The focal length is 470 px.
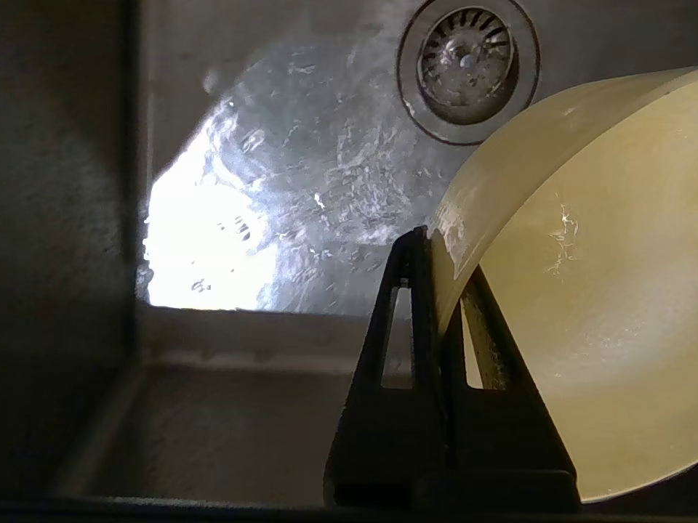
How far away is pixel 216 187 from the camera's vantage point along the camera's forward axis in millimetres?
374

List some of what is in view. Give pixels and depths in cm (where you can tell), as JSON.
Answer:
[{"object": "drain", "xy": [468, 65], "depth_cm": 37.8}, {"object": "bowl", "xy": [641, 290]}]

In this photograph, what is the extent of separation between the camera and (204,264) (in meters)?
0.386

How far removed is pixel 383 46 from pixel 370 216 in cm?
13.3

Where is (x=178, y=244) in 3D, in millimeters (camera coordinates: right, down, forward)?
(-133, -13, 380)

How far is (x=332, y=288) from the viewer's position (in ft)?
1.336

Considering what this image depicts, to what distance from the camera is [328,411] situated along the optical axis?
0.378m

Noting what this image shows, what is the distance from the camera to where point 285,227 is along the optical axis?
0.388m

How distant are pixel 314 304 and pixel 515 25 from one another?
28.2 centimetres

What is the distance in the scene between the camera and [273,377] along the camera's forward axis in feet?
1.334

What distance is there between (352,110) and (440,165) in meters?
0.086

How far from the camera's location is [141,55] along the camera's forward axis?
0.343 m

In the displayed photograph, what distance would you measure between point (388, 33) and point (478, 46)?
74 millimetres

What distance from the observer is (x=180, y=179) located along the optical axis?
36.9 centimetres

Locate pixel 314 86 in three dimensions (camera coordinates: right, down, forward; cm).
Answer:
(-2.6, -13.4, 36.6)
